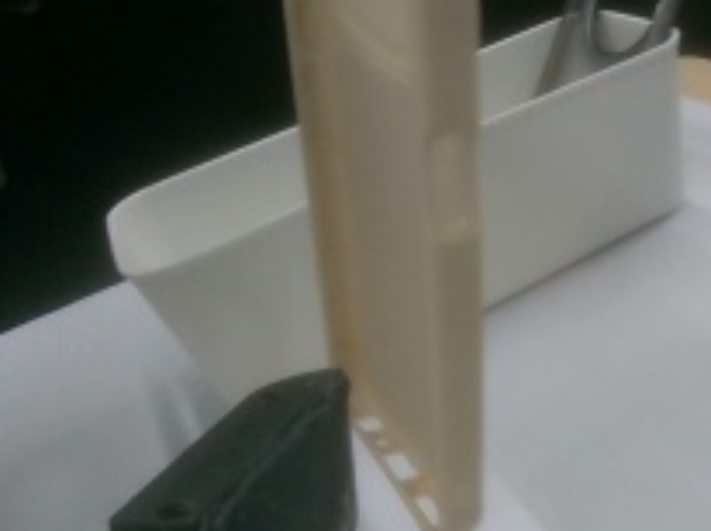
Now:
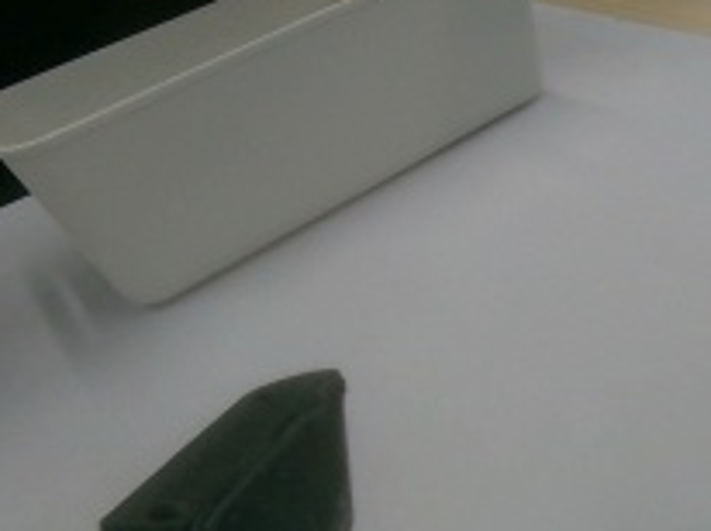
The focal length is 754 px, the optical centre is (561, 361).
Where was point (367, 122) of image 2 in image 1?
[500, 241]
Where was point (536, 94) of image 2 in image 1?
[675, 207]
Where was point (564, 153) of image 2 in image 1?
[710, 284]
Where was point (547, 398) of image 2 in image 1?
out of view
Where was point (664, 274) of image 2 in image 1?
out of view
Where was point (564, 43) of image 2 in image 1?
[704, 147]
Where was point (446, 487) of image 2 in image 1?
out of view
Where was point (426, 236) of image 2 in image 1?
[557, 374]
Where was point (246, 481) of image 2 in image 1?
on the gripper
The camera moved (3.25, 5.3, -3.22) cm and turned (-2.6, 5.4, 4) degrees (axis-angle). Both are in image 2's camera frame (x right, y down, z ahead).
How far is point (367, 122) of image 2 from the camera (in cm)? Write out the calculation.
In image 1: (500, 241)
Lens distortion: small
Corrected for the turn = (500, 241) rotated by (2.6, -5.4, -4) degrees = (417, 211)
Shift in y = 211 - 122 = 89 px
Pixels from centre = 211 - 361 = -150 px
Depth = (focal length * move down - pixels from centre * move ahead) / shift = (754 * 5.3 - (-150) * (-3.22)) / 89 = (3996.2 - 483) / 89 = 3513.2 / 89 = 39.5 cm
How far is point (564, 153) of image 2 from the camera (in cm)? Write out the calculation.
In image 1: (710, 284)
Lens distortion: small
Corrected for the turn = (710, 284) rotated by (2.6, -5.4, -4) degrees = (631, 243)
Shift in y = 243 - 153 = 90 px
Pixels from centre = 243 - 361 = -118 px
Depth = (focal length * move down - pixels from centre * move ahead) / shift = (754 * 5.3 - (-118) * (-3.22)) / 90 = (3996.2 - 379.96) / 90 = 3616.24 / 90 = 40.2 cm
